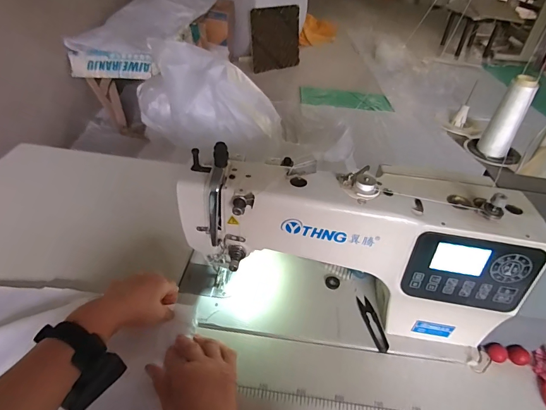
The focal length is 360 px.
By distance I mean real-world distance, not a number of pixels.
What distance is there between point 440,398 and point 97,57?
91.00 inches

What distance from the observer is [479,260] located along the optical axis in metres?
0.434

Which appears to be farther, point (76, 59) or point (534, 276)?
point (76, 59)

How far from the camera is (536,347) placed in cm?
55.2

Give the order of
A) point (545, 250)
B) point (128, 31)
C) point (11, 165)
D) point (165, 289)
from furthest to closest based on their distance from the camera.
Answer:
point (128, 31) > point (11, 165) > point (165, 289) > point (545, 250)

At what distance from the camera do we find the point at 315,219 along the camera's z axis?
1.471 feet

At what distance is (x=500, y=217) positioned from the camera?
0.431m

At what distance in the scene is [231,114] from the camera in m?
1.737

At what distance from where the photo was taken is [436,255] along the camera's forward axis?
0.443 metres

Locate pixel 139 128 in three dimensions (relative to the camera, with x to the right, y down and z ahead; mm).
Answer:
(-894, -516, 2416)

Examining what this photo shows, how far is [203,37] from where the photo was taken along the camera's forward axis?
2.672 meters

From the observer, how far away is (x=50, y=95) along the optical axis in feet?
6.716

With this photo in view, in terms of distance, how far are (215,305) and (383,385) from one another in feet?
0.897

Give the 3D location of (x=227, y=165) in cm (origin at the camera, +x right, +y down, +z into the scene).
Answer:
(-6.1, -5.2, 47.7)

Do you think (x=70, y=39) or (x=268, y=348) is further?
(x=70, y=39)

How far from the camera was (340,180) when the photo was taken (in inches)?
18.27

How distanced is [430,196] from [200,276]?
385 millimetres

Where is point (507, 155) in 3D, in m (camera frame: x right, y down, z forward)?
(0.522, -0.109, 0.801)

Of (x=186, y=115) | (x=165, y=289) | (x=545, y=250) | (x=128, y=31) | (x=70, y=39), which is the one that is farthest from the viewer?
(x=128, y=31)

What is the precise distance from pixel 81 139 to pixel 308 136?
5.121 ft

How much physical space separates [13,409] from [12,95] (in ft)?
6.595

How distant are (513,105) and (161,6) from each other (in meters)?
2.327
